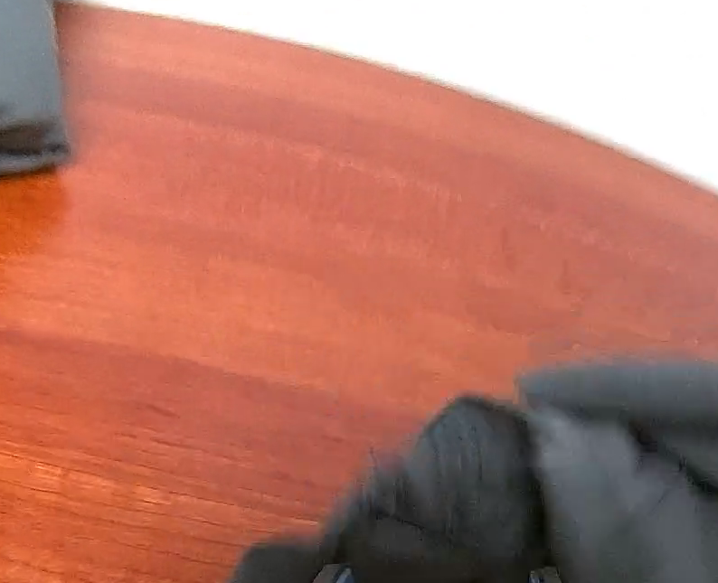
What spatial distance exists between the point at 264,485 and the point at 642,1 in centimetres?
42.6

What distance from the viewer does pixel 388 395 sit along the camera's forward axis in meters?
0.266

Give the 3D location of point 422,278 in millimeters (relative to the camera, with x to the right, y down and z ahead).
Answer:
(30, -6, 321)

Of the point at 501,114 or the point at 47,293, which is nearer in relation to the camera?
the point at 47,293

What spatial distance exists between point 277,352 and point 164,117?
18.2 centimetres

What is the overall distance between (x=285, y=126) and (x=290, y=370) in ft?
0.603

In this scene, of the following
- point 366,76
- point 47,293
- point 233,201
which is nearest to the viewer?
point 47,293

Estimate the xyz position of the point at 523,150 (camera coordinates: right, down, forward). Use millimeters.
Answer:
(111, -101, 453)

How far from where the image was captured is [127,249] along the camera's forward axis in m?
0.284

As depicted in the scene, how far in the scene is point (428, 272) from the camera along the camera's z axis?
325mm

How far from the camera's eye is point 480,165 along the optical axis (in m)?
0.417

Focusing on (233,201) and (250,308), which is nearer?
(250,308)

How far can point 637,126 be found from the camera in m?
0.499

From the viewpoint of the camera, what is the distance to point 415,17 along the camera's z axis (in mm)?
466

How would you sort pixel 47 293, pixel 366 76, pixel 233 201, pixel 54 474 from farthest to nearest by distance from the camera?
pixel 366 76
pixel 233 201
pixel 47 293
pixel 54 474

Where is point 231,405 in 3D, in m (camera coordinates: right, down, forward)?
(-0.047, 0.041, 0.243)

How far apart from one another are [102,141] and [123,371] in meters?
0.157

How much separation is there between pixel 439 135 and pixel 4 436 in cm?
32.2

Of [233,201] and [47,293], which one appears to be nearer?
[47,293]

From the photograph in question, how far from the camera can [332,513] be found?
8.05 inches

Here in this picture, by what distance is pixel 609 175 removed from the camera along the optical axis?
1.538ft

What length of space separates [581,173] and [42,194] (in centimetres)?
34.8

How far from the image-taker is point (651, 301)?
0.366 metres
